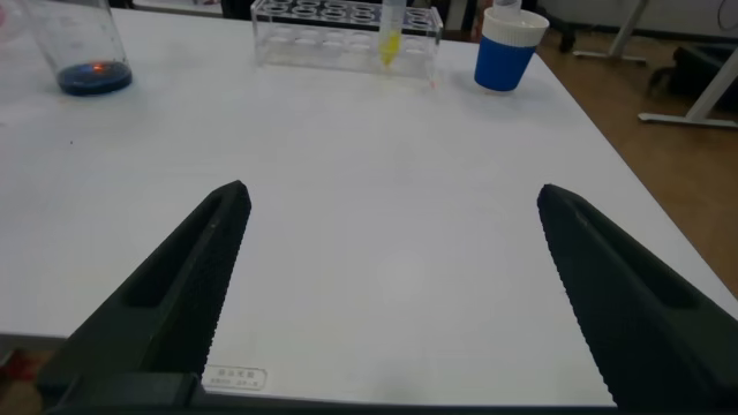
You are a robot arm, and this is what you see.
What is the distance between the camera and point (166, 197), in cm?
Looks like 30.7 centimeters.
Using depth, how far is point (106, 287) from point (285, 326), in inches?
Roughly 4.8 inches.
